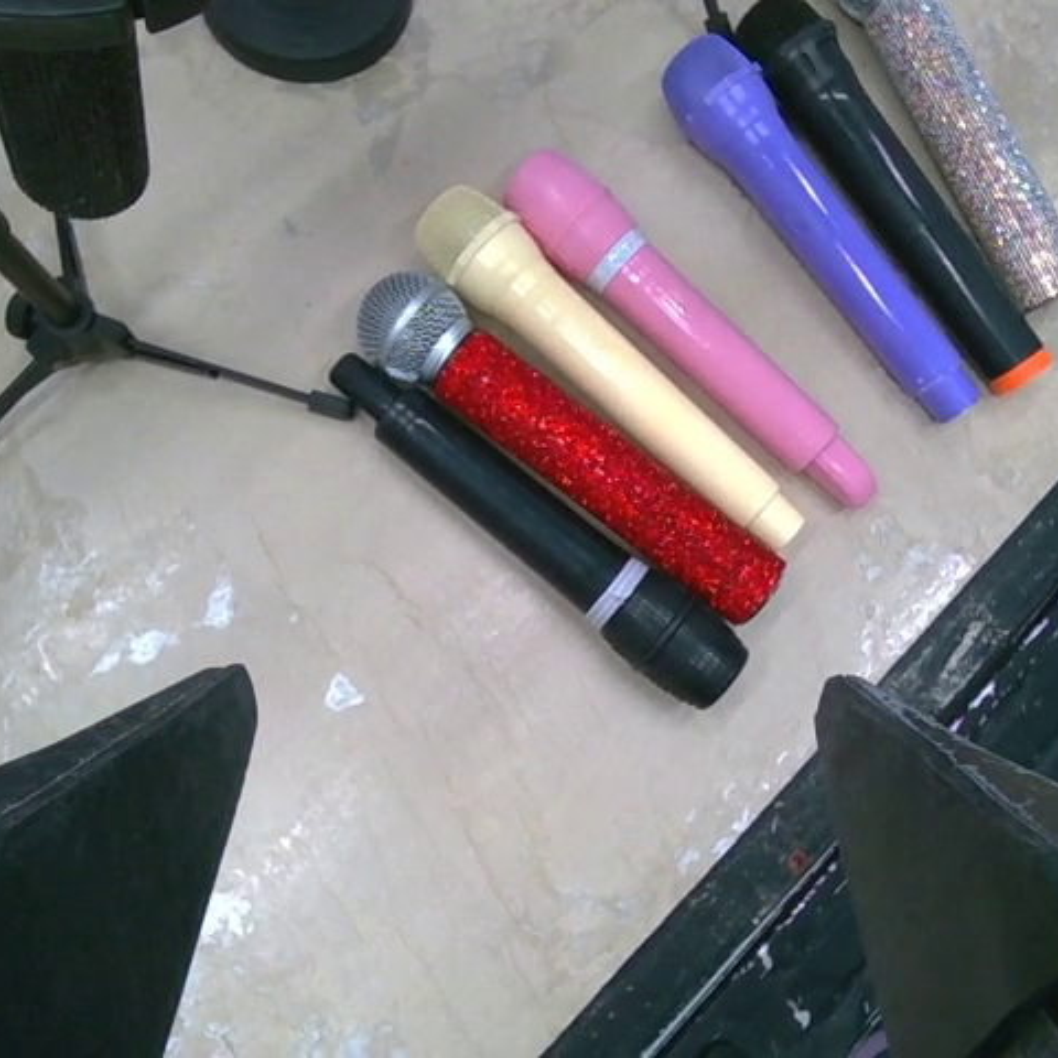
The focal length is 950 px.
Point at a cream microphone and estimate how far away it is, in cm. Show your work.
Location: (481, 252)
Endpoints: (435, 202), (779, 547)
Span in pixels = √((779 - 435)² + (547 - 202)²) = 487 px
Actual span ≈ 23.0 cm
Distance from the camera = focal length × actual span / span in pixels = 950 × 23.0 / 487 = 44.9 cm
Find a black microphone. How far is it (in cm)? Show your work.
Location: (675, 640)
Endpoints: (337, 362), (728, 684)
Span in pixels = √((728 - 337)² + (684 - 362)²) = 507 px
Actual span ≈ 23.4 cm
Distance from the camera = focal length × actual span / span in pixels = 950 × 23.4 / 507 = 43.8 cm
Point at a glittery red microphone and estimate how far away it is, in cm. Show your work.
Location: (422, 342)
Endpoints: (368, 291), (765, 600)
Span in pixels = √((765 - 368)² + (600 - 291)²) = 503 px
Actual span ≈ 22.9 cm
Distance from the camera = focal length × actual span / span in pixels = 950 × 22.9 / 503 = 43.3 cm
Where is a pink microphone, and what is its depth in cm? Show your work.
Location: (558, 199)
Endpoints: (522, 165), (853, 506)
Span in pixels = √((853 - 522)² + (506 - 165)²) = 475 px
Actual span ≈ 23.2 cm
Distance from the camera = focal length × actual span / span in pixels = 950 × 23.2 / 475 = 46.4 cm
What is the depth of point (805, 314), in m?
0.504
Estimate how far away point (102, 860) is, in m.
0.100
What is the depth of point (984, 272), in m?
0.486
